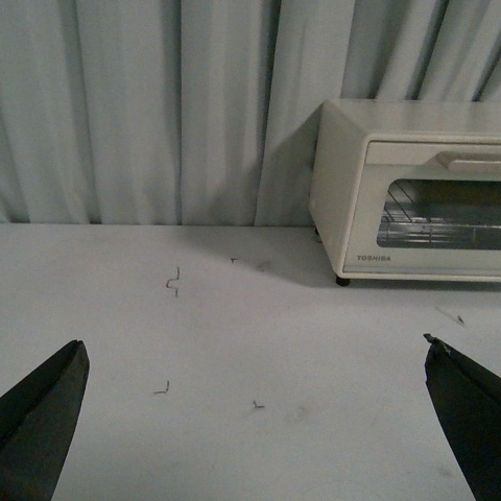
lateral correction for the scuffed handle at (457, 162) = Right.
remaining stroke from the jaw tips to the scuffed handle at (457, 162) = 13.2 inches.
